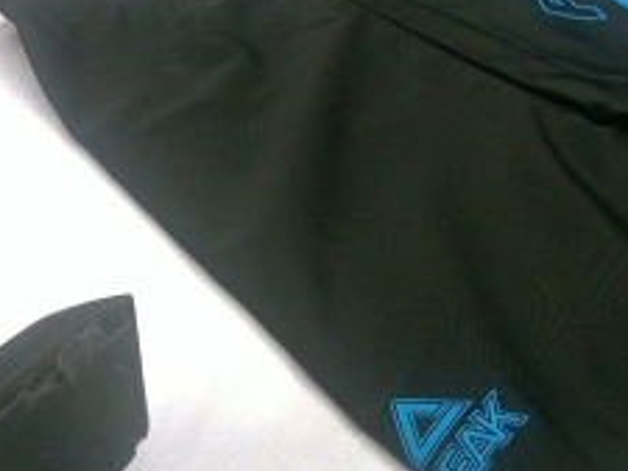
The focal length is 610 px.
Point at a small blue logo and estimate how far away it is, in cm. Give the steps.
Location: (428, 416)
Opposite edges: (411, 398), (489, 457)
Apparent size = sqrt((489 - 411)^2 + (457 - 398)^2) = 98 px
Real size: about 2.6 cm
Distance = focal length * real size / apparent size = 610 * 2.6 / 98 = 16.2 cm
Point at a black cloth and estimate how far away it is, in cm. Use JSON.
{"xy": [506, 190], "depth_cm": 22.3}
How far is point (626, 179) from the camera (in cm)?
23.4
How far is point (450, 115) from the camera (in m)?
0.248
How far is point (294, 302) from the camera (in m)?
0.184
